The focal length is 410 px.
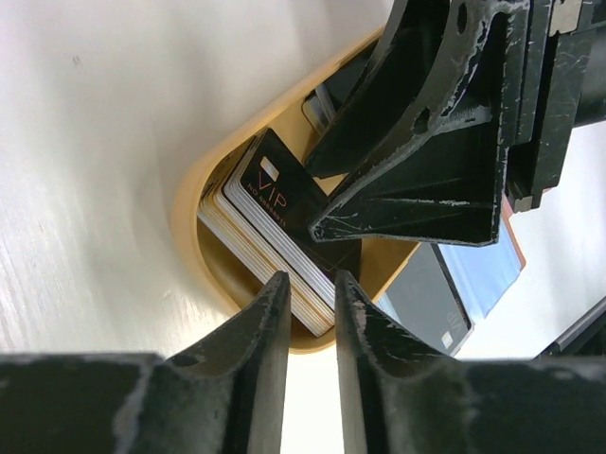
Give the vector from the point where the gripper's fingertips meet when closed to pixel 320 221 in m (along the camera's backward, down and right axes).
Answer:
(-0.028, -0.021, 0.004)

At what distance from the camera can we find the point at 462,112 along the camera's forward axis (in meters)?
0.125

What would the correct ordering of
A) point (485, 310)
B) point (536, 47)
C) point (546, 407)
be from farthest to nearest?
point (485, 310)
point (536, 47)
point (546, 407)

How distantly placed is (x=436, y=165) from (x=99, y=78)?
142 mm

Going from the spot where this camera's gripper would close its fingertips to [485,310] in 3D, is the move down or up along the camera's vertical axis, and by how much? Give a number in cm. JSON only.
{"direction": "down", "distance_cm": 4.3}

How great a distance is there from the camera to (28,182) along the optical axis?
0.161m

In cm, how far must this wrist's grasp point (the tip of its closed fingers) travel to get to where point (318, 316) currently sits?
4.3

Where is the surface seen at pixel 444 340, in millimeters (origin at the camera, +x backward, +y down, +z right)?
(-277, 78, 98)

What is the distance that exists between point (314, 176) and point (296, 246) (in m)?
0.050

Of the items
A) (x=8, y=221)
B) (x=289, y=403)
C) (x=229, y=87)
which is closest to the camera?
(x=8, y=221)

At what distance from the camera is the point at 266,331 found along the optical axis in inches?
3.90

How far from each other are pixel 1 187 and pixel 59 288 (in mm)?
44

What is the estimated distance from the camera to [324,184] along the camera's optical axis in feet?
0.733

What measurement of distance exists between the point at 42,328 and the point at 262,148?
0.114m

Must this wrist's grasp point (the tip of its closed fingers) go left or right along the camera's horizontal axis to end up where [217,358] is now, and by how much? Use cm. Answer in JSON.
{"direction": "left", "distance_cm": 1.8}

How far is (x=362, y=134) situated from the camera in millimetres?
196

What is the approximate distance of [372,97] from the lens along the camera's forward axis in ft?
0.595

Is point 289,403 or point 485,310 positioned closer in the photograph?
point 289,403

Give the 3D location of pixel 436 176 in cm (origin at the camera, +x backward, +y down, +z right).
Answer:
(-15.7, -2.0, 5.2)

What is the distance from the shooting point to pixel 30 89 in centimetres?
16.1

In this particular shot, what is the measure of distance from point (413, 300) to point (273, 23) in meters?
0.182

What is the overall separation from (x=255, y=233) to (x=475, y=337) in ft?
0.737

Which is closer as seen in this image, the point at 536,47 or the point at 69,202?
the point at 536,47

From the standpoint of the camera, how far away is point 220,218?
16.5 centimetres

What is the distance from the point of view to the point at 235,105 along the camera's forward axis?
204mm

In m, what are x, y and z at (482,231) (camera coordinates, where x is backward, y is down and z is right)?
(-0.162, 0.002, 0.072)
